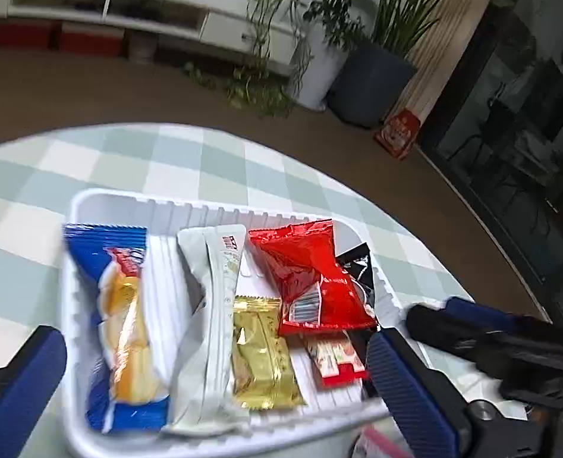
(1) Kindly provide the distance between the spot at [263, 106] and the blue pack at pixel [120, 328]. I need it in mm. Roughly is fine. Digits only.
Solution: 1774
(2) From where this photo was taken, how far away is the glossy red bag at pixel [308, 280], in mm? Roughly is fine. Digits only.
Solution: 263
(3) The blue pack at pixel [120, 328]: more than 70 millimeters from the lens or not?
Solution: yes
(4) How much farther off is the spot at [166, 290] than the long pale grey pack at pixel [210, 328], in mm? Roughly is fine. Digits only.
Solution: 52
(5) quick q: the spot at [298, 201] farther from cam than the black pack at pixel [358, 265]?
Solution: yes
